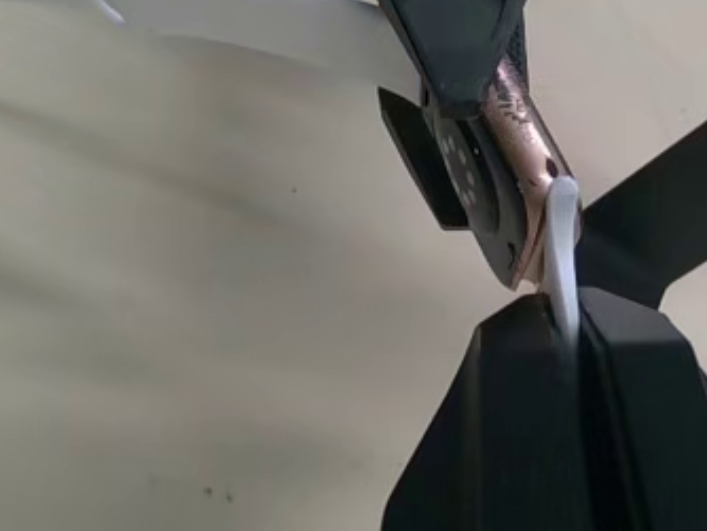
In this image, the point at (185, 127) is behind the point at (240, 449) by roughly 42 millimetres.
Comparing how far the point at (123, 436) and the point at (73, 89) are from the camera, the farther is the point at (73, 89).
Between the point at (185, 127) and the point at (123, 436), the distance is 89 millimetres.
